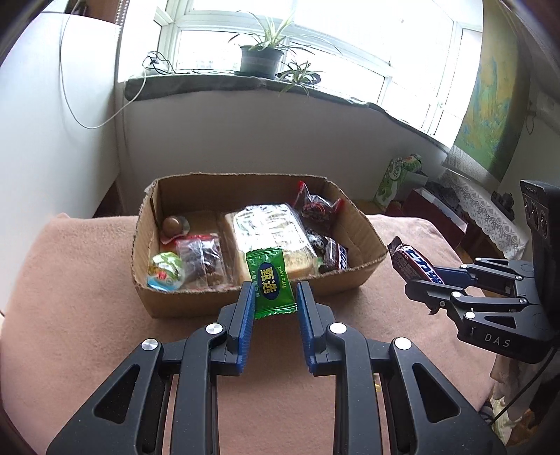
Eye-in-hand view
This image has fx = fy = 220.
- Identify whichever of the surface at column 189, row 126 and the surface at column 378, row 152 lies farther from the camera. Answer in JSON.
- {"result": "surface at column 378, row 152"}
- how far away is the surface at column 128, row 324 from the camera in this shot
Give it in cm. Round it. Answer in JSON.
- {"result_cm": 16}
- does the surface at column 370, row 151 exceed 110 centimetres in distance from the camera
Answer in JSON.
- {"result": false}
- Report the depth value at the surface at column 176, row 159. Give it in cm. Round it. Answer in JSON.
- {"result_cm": 63}
